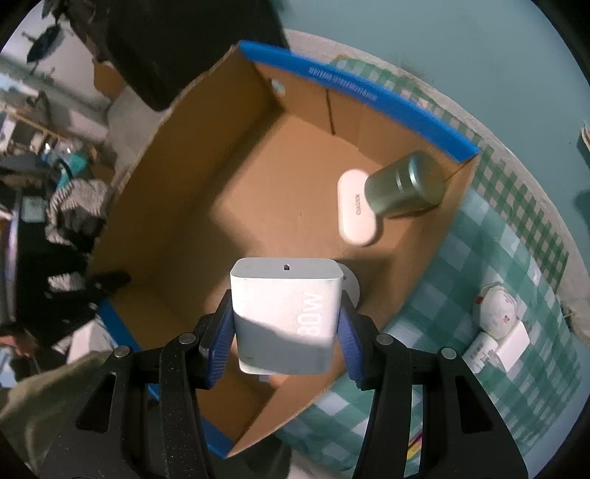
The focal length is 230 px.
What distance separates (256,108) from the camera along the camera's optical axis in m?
0.244

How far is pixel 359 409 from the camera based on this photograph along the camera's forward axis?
19.9 centimetres

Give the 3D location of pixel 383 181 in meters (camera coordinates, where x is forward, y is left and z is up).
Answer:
(0.168, -0.079, 0.046)

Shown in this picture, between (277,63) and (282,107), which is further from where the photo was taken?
(282,107)

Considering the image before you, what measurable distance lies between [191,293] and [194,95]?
223 mm

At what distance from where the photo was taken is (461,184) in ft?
0.370

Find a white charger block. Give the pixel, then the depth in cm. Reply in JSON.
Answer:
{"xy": [284, 317], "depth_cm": 9.8}

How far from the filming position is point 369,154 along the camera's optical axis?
21.9cm

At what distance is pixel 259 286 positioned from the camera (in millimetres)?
98

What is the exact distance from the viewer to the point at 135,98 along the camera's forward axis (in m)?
1.454

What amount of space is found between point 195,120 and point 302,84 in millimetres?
108

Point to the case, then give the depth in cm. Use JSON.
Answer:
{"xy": [356, 208], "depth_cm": 19.9}

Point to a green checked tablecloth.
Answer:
[498,258]

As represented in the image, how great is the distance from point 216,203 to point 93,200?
824 millimetres

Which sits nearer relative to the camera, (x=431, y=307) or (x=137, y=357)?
(x=137, y=357)

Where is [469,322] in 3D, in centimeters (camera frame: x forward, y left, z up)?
(18.1, -20.9, -9.5)

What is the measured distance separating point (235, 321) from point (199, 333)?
0.025 metres

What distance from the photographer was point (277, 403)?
16.5 cm

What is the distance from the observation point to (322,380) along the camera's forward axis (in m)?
0.125

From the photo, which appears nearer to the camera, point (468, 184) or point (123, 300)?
point (468, 184)

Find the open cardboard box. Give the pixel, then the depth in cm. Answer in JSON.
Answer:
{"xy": [207, 206], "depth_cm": 26.7}
